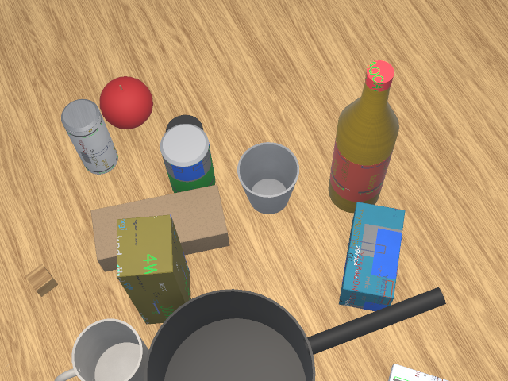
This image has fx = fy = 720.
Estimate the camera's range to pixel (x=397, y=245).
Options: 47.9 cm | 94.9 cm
94.9 cm
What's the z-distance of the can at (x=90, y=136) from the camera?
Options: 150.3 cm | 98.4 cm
98.4 cm
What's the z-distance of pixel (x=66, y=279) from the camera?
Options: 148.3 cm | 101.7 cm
101.7 cm
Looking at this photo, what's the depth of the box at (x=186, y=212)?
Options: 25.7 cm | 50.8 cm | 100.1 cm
100.1 cm
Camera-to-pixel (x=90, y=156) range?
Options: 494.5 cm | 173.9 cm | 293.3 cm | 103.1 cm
103.1 cm
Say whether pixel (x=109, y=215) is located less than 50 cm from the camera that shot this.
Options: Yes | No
No
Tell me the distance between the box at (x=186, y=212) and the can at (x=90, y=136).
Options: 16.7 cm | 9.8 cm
16.7 cm
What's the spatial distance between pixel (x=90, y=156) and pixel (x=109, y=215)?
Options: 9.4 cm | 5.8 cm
9.4 cm
